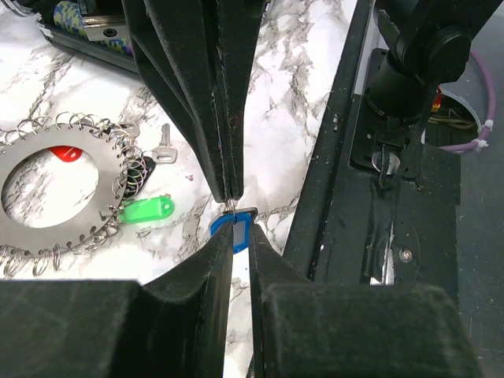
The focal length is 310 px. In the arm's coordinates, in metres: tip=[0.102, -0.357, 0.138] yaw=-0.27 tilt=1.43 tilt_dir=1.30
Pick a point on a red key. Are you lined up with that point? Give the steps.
Red key: at (63, 154)
Spot straight below the gripper: (239, 294)
Error right in the picture ≈ -0.181 m
Error up in the picture ≈ 0.132 m
Picture right, in the arm's axes = (cos(yaw), sin(yaw)) = (cos(-0.27), sin(-0.27)) = (0.964, -0.267)
Picture up, in the arm's axes = (-sin(yaw), cos(yaw)) = (0.267, 0.964)
Move = error right × picture right + error up × picture up = -0.181 × (0.964, -0.267) + 0.132 × (0.267, 0.964) = (-0.139, 0.176) m
New position = tip + move = (0.102, -0.357) + (-0.139, 0.176) = (-0.037, -0.181) m
Length of the move = √((-0.139)² + 0.176²) = 0.224 m
Lined up (within 0.02 m)? 0.224 ≥ 0.02, so no
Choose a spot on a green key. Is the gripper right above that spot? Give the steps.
Green key: at (146, 210)
Spot straight below the gripper: (239, 294)
Error right in the picture ≈ -0.086 m
Error up in the picture ≈ 0.071 m
Picture right, in the arm's axes = (cos(yaw), sin(yaw)) = (cos(-0.27), sin(-0.27)) = (0.964, -0.267)
Picture up, in the arm's axes = (-sin(yaw), cos(yaw)) = (0.267, 0.964)
Move = error right × picture right + error up × picture up = -0.086 × (0.964, -0.267) + 0.071 × (0.267, 0.964) = (-0.064, 0.091) m
New position = tip + move = (0.102, -0.357) + (-0.064, 0.091) = (0.038, -0.266) m
Length of the move = √((-0.064)² + 0.091²) = 0.111 m
Lined up (within 0.02 m)? 0.111 ≥ 0.02, so no
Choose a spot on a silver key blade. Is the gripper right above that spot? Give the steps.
Silver key blade: at (165, 148)
Spot straight below the gripper: (239, 294)
Error right in the picture ≈ -0.081 m
Error up in the picture ≈ 0.145 m
Picture right, in the arm's axes = (cos(yaw), sin(yaw)) = (cos(-0.27), sin(-0.27)) = (0.964, -0.267)
Picture up, in the arm's axes = (-sin(yaw), cos(yaw)) = (0.267, 0.964)
Move = error right × picture right + error up × picture up = -0.081 × (0.964, -0.267) + 0.145 × (0.267, 0.964) = (-0.039, 0.161) m
New position = tip + move = (0.102, -0.357) + (-0.039, 0.161) = (0.063, -0.196) m
Length of the move = √((-0.039)² + 0.161²) = 0.166 m
Lined up (within 0.02 m)? 0.166 ≥ 0.02, so no
